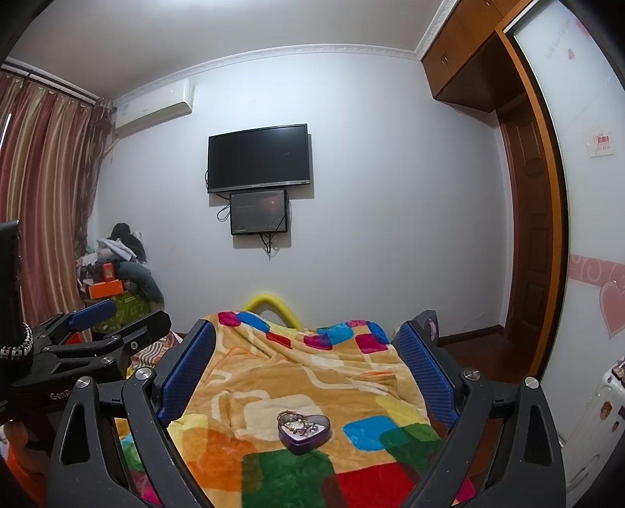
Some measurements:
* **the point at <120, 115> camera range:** 144 cm
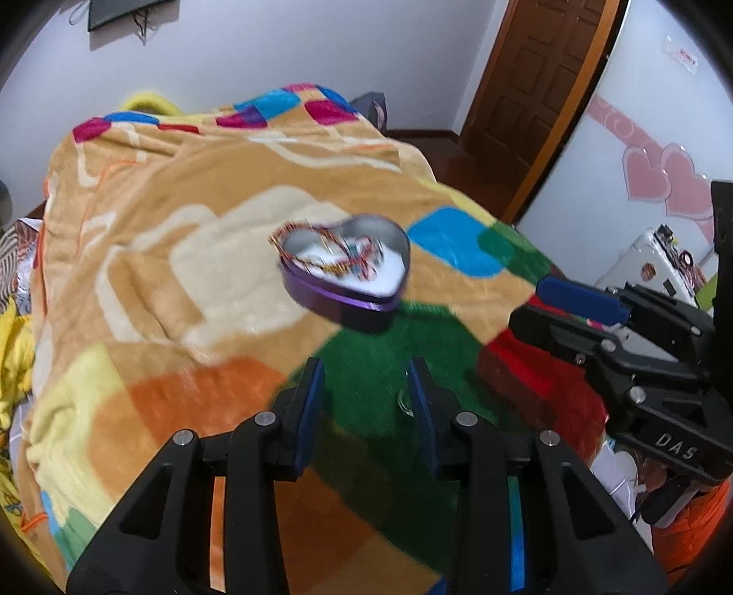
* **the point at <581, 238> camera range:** 89 cm
